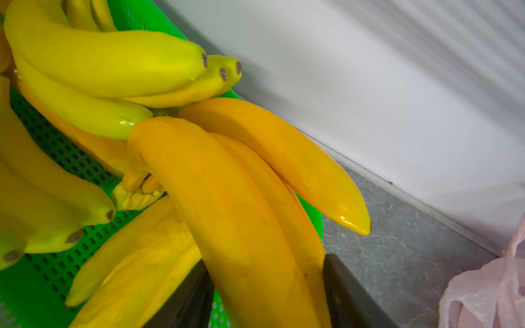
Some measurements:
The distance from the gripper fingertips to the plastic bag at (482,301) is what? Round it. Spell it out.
Thirty-seven centimetres.
